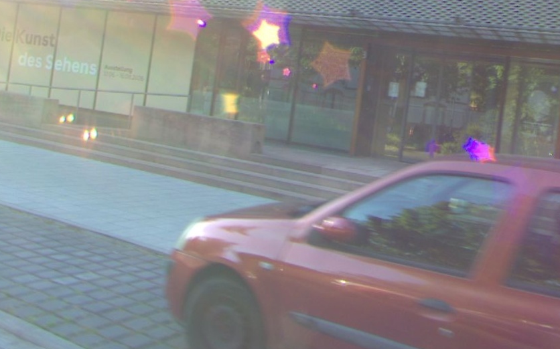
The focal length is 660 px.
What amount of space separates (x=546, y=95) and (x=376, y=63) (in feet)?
11.7

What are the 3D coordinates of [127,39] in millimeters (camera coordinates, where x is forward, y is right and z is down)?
(17167, -3890, -3362)

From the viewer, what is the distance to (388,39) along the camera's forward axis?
47.0 ft

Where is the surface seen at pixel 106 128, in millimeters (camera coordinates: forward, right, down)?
(14930, -3789, -990)

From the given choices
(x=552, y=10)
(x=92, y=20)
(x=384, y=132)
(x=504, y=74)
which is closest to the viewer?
(x=552, y=10)

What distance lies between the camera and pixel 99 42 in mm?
17624

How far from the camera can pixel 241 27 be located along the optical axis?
15541 millimetres

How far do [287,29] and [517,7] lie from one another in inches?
217

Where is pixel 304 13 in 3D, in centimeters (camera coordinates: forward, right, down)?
(1257, 47, -300)

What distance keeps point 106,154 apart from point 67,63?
6659mm

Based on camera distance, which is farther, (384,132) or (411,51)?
(384,132)

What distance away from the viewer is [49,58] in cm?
1840

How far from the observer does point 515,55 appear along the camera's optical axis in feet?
39.1

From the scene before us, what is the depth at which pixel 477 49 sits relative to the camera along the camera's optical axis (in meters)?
12.2

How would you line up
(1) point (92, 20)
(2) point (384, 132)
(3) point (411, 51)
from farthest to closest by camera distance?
(1) point (92, 20), (2) point (384, 132), (3) point (411, 51)

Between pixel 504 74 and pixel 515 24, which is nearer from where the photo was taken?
pixel 515 24

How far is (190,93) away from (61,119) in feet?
11.3

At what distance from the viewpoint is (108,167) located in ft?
38.5

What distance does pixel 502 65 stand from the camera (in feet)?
44.1

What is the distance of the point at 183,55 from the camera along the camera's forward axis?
53.6ft

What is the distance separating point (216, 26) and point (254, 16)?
3.20m

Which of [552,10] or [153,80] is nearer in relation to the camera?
[552,10]

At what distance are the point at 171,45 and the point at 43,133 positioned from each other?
4044 millimetres
